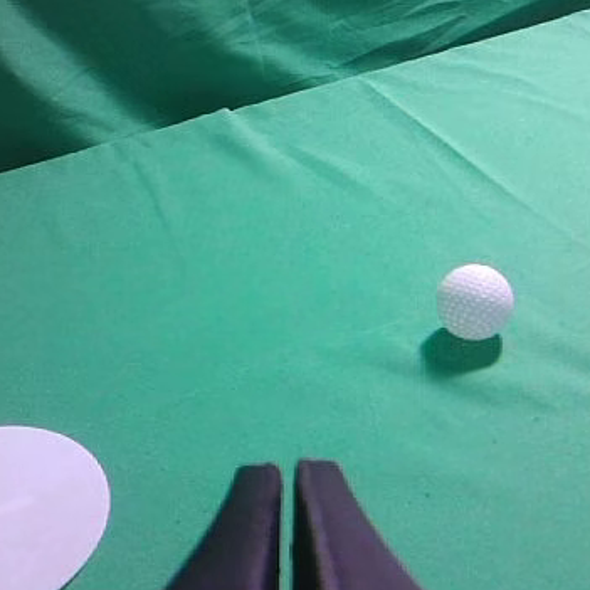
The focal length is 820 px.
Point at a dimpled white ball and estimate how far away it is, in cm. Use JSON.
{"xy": [474, 301], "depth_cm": 42.1}
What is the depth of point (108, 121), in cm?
75.2
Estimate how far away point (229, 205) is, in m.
0.61
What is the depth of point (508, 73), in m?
0.73
